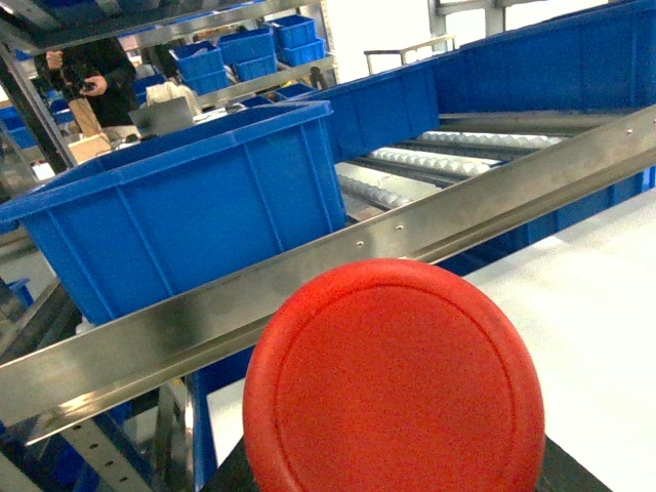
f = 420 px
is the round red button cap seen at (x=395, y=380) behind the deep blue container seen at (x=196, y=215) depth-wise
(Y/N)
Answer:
N.
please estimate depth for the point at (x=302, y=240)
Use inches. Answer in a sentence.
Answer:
The distance from the camera to the point at (x=302, y=240) is 20 inches.
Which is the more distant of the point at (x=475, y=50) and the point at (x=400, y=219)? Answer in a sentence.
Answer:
Comparing how far the point at (x=475, y=50) and the point at (x=400, y=219) are from the camera, the farther is the point at (x=475, y=50).
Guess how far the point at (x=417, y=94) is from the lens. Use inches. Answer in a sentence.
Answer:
The point at (x=417, y=94) sits 40 inches from the camera.
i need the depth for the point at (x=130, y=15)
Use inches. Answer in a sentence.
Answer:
The point at (x=130, y=15) appears at a camera distance of 40 inches.
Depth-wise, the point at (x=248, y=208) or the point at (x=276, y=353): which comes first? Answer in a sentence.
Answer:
In this photo, of the point at (x=248, y=208) and the point at (x=276, y=353), the one closer to the camera is the point at (x=276, y=353).
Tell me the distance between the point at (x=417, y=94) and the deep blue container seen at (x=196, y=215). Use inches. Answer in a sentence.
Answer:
The vector from the point at (x=417, y=94) to the deep blue container seen at (x=196, y=215) has a length of 29 inches.
